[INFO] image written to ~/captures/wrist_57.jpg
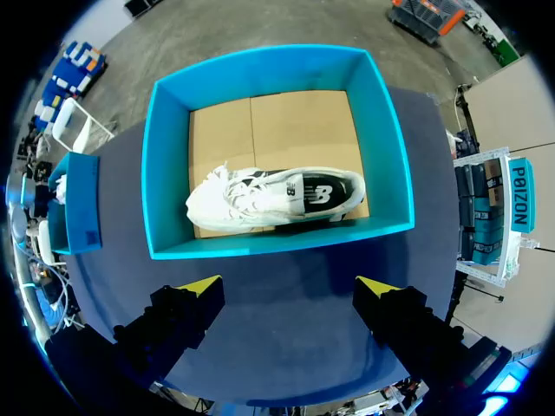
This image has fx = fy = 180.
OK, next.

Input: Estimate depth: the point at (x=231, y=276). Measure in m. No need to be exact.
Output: 0.34 m
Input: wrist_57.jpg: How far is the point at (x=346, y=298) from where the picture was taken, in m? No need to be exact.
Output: 0.35 m
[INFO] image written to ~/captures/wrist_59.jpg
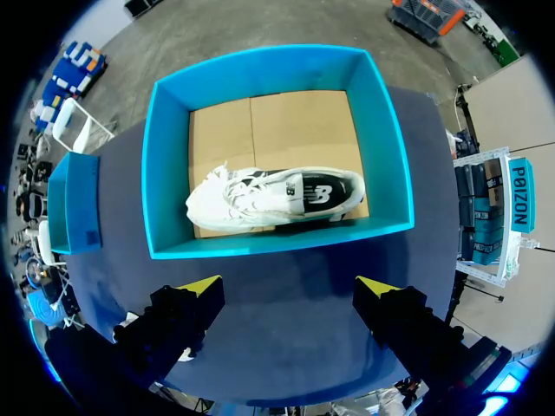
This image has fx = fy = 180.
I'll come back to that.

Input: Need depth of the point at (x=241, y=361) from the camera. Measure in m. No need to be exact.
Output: 0.35 m
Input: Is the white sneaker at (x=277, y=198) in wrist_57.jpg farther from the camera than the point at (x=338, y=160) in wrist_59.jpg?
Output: no
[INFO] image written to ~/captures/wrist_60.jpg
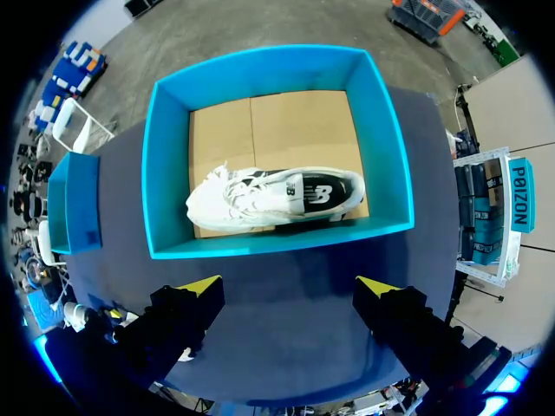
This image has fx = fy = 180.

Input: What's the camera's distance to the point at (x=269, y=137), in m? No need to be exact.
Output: 0.33 m
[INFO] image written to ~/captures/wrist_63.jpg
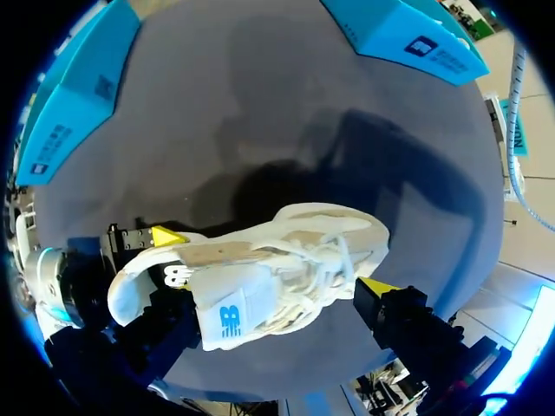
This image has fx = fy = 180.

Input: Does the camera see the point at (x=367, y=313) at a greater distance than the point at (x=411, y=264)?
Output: no
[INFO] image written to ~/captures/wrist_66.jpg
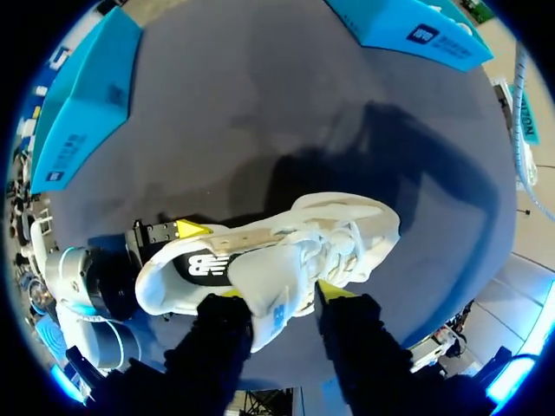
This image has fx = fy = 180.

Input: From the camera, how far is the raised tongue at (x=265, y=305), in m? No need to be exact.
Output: 0.09 m
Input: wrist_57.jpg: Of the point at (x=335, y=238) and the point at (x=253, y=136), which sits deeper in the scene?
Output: the point at (x=253, y=136)
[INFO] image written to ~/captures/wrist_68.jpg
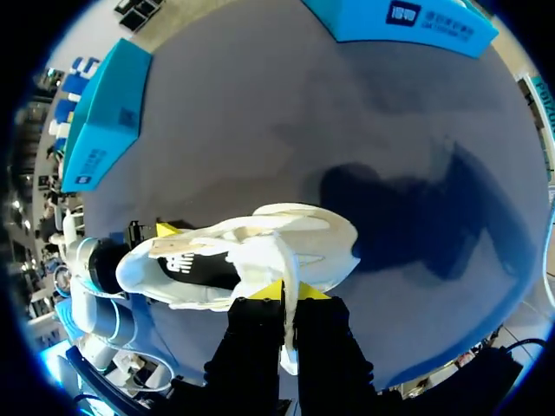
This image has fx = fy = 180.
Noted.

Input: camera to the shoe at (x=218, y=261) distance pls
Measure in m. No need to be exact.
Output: 0.20 m
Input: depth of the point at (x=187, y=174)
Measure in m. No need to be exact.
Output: 0.24 m
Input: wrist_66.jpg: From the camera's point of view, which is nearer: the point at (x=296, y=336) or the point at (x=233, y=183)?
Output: the point at (x=233, y=183)
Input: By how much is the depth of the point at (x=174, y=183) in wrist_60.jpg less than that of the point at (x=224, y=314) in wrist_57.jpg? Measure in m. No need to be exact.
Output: 0.07 m
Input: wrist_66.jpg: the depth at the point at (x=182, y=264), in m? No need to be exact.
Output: 0.19 m
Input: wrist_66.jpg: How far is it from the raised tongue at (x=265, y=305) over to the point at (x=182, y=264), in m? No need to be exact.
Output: 0.15 m
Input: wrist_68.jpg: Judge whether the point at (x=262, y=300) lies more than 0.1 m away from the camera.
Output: no
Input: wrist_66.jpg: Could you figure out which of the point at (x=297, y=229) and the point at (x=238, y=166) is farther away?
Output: the point at (x=238, y=166)
